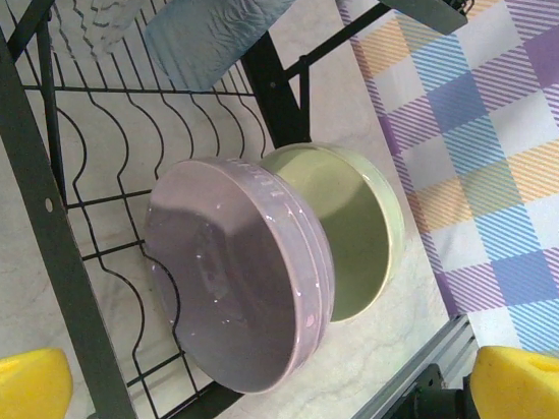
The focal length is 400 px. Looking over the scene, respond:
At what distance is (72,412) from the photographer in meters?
0.250

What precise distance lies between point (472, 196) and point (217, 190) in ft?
2.126

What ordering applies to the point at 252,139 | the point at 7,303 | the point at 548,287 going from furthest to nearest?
the point at 548,287 > the point at 252,139 > the point at 7,303

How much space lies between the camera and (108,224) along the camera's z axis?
31.0 centimetres

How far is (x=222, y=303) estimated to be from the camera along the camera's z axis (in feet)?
1.002

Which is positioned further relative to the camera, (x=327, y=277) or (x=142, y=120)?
(x=142, y=120)

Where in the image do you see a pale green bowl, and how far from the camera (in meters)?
(359, 227), 0.359 meters

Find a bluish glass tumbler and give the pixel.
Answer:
[222,23]

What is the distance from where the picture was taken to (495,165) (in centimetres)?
74.5

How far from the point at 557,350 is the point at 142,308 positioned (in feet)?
2.434

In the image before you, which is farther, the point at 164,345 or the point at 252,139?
the point at 252,139

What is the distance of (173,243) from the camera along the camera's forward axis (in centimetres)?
30.8

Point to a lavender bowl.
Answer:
(243, 289)

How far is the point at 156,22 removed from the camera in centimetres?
36.4

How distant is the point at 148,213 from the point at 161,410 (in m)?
0.149

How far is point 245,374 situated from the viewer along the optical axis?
25.4 cm

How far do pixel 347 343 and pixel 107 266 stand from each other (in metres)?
0.309

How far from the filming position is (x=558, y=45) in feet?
2.208

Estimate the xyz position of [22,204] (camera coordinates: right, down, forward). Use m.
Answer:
(-0.177, -0.003, 0.269)

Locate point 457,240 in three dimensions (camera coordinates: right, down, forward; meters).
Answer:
(0.352, 0.062, 0.797)
